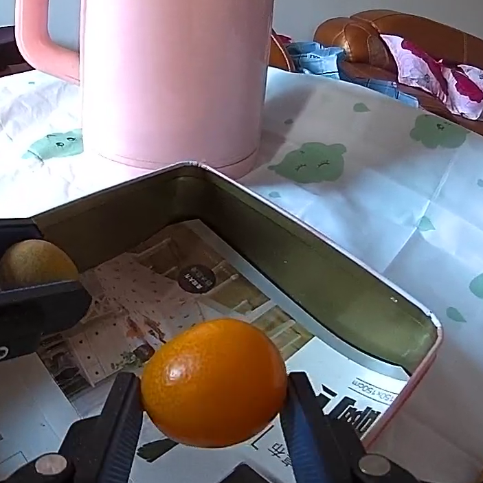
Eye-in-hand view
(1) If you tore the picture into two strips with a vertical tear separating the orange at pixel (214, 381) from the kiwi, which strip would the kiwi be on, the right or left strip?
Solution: left
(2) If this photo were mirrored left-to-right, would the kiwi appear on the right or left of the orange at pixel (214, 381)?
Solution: right
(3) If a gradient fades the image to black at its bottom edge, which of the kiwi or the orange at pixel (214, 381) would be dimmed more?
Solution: the orange
